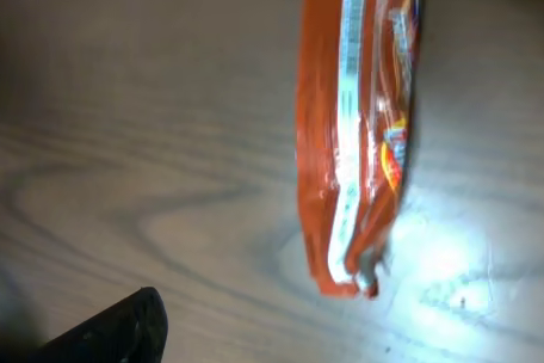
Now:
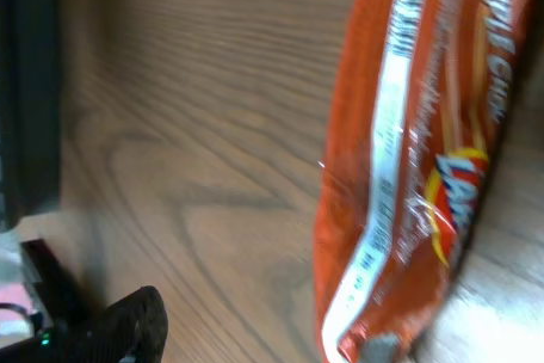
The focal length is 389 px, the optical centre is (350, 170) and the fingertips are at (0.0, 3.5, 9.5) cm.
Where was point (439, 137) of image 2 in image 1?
[383, 119]
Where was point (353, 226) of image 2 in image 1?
[331, 187]
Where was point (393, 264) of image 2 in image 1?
[365, 203]
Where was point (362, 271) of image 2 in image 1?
[345, 213]
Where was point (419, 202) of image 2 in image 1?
[375, 162]
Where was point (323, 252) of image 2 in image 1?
[310, 210]
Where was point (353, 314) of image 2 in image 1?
[347, 242]
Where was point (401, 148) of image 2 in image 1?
[360, 128]
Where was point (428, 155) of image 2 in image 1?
[379, 130]
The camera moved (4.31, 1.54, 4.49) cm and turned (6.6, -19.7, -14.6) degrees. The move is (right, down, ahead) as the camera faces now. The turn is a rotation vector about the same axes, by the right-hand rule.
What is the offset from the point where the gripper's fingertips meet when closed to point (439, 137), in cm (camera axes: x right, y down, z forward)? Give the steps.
Match in image 1: (383, 119)
Lens distortion: small
Corrected for the turn = (383, 119) rotated by (-6.6, 19.7, 14.6) degrees = (533, 190)
Parallax in x = 533 - 439 = 94 px
Pixels from centre = 533 - 350 = 183 px
Depth = (focal length · move right - pixels from centre · move ahead) / parallax = (389 · 4.31 - 183 · 4.49) / 94 = (1676.59 - 821.67) / 94 = 854.92 / 94 = 9.1 cm
Right of the camera = (x - centre x) · depth / focal length = (439 - 350) · 9.1 / 389 = 2.1 cm
Down from the camera = (y - centre y) · depth / focal length = (137 - 170) · 9.1 / 389 = -0.8 cm
From the fingertips = (right, down, depth) - fingertips = (2.1, -0.8, 9.1) - (0.0, 3.5, 9.5) = (2.1, -4.3, -0.4) cm
Is that point where the fingertips would close? no
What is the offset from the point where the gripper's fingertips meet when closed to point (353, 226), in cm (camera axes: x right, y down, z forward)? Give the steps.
Match in image 1: (331, 187)
Lens distortion: small
Corrected for the turn = (331, 187) rotated by (-6.6, 19.7, 14.6) degrees = (457, 246)
Parallax in x = 457 - 353 = 104 px
Pixels from centre = 457 - 350 = 107 px
Depth = (focal length · move right - pixels from centre · move ahead) / parallax = (389 · 4.31 - 107 · 4.49) / 104 = (1676.59 - 480.43) / 104 = 1196.16 / 104 = 11.5 cm
Right of the camera = (x - centre x) · depth / focal length = (353 - 350) · 11.5 / 389 = 0.1 cm
Down from the camera = (y - centre y) · depth / focal length = (226 - 170) · 11.5 / 389 = 1.7 cm
From the fingertips = (right, down, depth) - fingertips = (0.1, 1.7, 11.5) - (0.0, 3.5, 9.5) = (0.1, -1.8, 2.0) cm
Is that point where the fingertips would close? no
